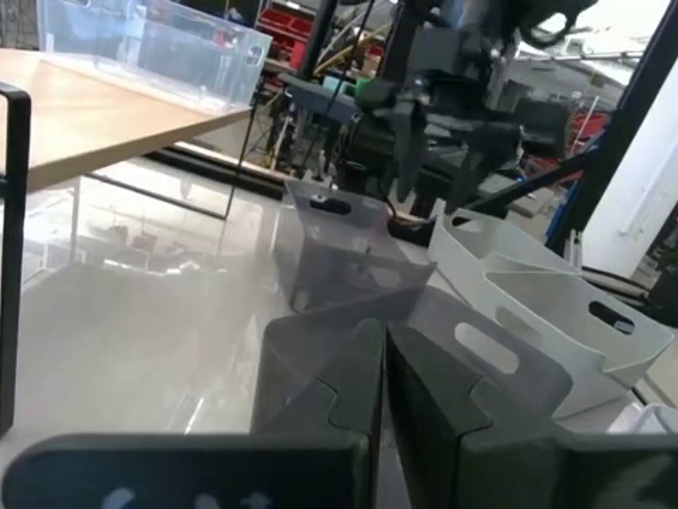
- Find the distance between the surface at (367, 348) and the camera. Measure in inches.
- approximately 3.4 in
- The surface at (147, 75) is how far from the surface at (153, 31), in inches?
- approximately 2.0 in
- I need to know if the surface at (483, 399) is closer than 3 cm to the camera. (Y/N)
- N
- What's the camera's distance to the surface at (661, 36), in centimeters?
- approximately 65.6 cm
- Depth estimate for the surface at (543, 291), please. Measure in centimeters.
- approximately 54.0 cm
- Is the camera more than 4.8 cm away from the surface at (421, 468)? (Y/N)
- Y
